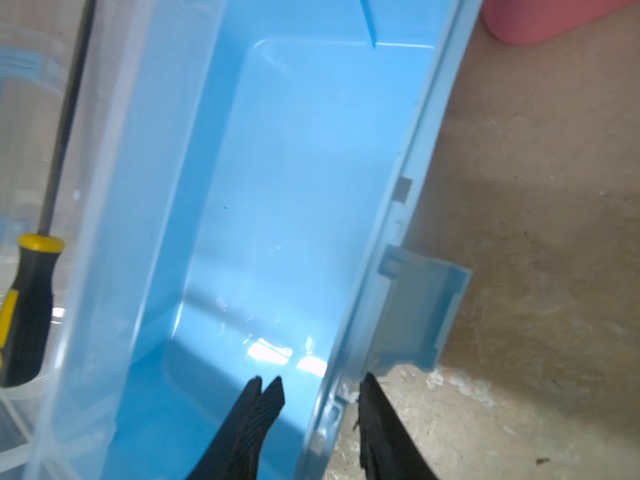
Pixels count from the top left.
Input: Quick check: how far is point column 553, row 94 from point column 342, row 87? I need it in centimetres.
Output: 9.9
Input: Quick check: how far is the light-blue plastic toolbox near column 277, row 187 from point column 541, row 189? I need it in centimetres.
Output: 13.4
Input: Quick check: how far is point column 541, row 341 from point column 597, row 261? I need it in centimetres.
Output: 3.9
Input: Quick check: how far is point column 477, row 268 from point column 367, row 125? I need it in centimetres.
Output: 8.9
Input: i need the depth for point column 342, row 87
I need it in centimetres.
Output: 15.5
Input: The light-blue plastic toolbox near column 277, row 187 and point column 477, row 268: which of them is farther from the lens?
Output: light-blue plastic toolbox near column 277, row 187
Input: does point column 553, row 94 exceed 10 centimeters in distance from the camera
Output: Yes.
